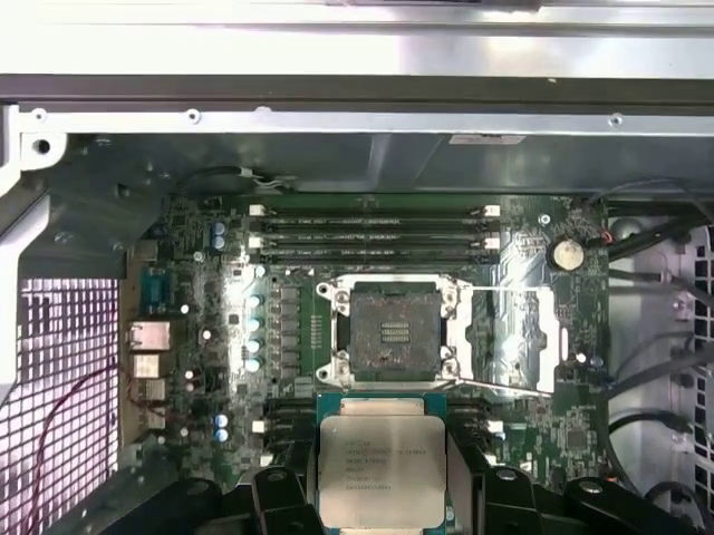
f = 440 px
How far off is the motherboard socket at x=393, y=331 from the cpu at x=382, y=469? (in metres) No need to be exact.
0.14
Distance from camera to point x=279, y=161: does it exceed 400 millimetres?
Nope
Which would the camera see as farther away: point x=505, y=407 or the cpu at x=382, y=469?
point x=505, y=407
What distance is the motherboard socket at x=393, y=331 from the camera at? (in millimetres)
290
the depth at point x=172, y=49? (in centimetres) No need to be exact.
31
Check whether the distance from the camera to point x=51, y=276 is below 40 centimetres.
Yep
